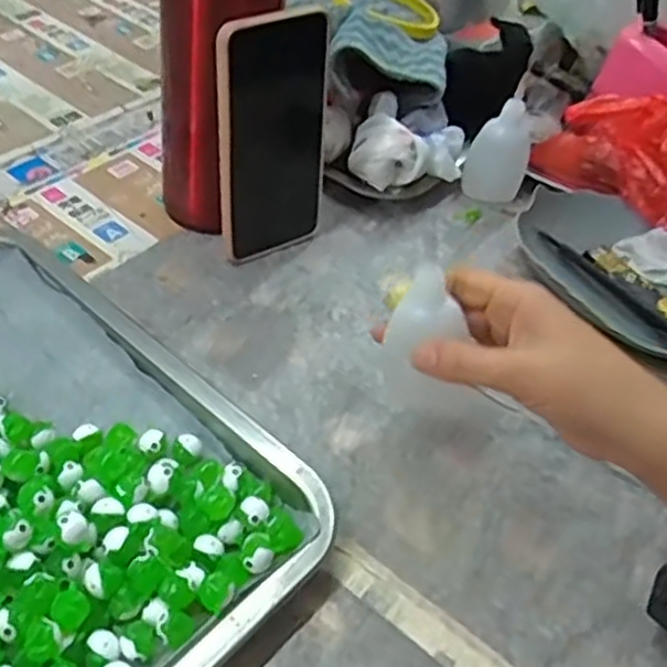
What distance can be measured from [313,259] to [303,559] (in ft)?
0.782

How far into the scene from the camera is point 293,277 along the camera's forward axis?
1.687ft

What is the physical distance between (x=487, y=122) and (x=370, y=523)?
333 mm

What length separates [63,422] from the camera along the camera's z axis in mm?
404

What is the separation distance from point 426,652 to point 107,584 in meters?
0.144

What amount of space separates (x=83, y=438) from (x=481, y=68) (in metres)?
0.426

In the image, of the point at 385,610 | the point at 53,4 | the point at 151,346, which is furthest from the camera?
the point at 53,4

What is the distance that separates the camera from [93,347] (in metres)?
0.439

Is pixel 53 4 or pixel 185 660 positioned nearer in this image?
pixel 185 660

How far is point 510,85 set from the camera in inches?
24.40

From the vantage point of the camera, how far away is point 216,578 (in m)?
0.332

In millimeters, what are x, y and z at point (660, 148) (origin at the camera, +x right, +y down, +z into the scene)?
(229, -132, 553)

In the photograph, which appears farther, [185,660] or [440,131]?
[440,131]

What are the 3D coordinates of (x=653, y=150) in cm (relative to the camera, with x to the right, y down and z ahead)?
(22.6, -13.1, 55.7)

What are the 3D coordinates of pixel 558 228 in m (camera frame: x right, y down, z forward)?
(0.162, -0.077, 0.565)

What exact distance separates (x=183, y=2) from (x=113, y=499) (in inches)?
11.42

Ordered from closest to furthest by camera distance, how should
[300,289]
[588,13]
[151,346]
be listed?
1. [151,346]
2. [300,289]
3. [588,13]

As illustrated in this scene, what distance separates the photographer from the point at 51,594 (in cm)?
31.7

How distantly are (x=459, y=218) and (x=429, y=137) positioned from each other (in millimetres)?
65

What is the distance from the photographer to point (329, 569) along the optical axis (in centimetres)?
37.1

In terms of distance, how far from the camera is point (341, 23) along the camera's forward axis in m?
0.569

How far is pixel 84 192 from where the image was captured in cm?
55.0

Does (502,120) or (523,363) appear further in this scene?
(502,120)
